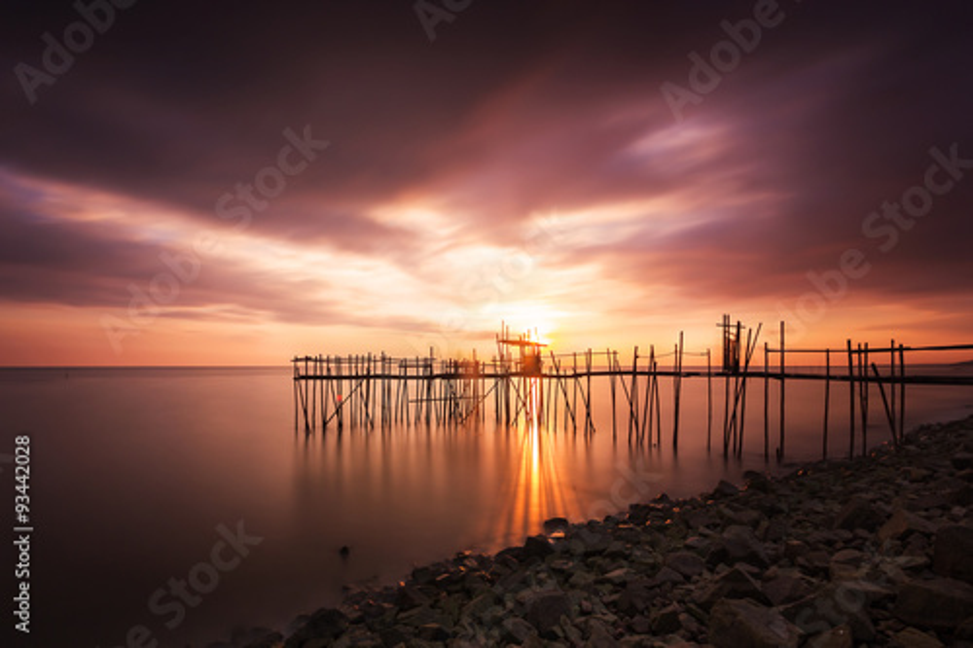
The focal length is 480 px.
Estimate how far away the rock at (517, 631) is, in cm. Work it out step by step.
Edges: (502, 632), (536, 632)
Physical size ~ 36.2 cm
Size in pixels = 536 - 502 = 34 px
Depth = focal length * physical size / size in pixels = 480 * 36.2 / 34 = 511.1 cm
